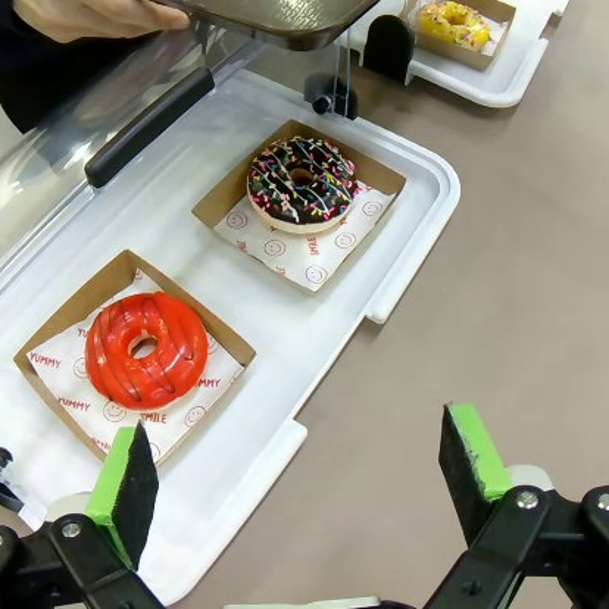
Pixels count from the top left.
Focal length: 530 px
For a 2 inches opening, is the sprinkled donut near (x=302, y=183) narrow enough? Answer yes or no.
No
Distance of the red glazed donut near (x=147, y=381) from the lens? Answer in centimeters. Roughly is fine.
~36 centimeters
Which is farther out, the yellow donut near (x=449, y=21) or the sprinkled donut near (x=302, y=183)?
The yellow donut
